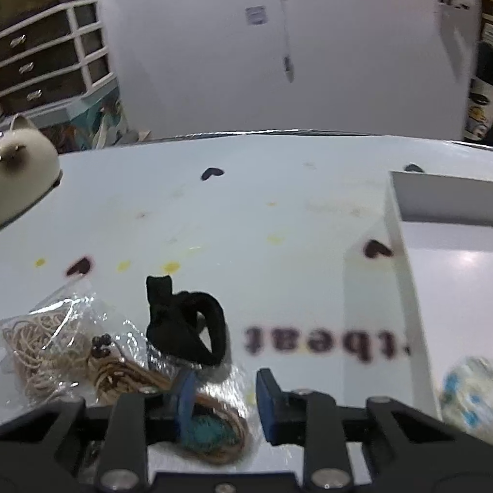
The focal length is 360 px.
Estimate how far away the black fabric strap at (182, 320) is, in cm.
26.3
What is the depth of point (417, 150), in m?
0.42
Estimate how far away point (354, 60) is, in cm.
85.9
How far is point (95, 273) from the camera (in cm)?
33.9
